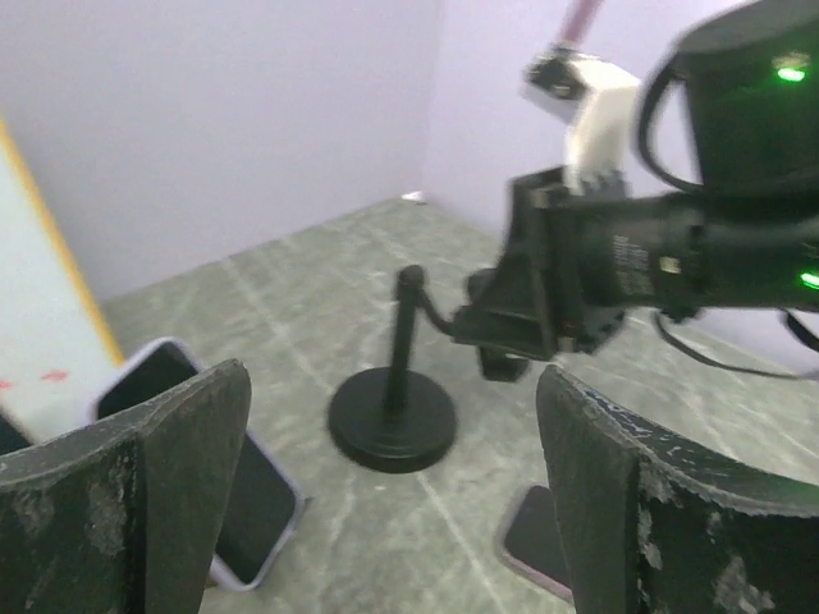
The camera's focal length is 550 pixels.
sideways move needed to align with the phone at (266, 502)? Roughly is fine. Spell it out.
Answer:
left: ninety millimetres
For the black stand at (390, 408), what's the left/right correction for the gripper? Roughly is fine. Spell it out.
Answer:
left: fifteen millimetres
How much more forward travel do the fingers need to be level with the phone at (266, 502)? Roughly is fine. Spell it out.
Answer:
forty-seven millimetres
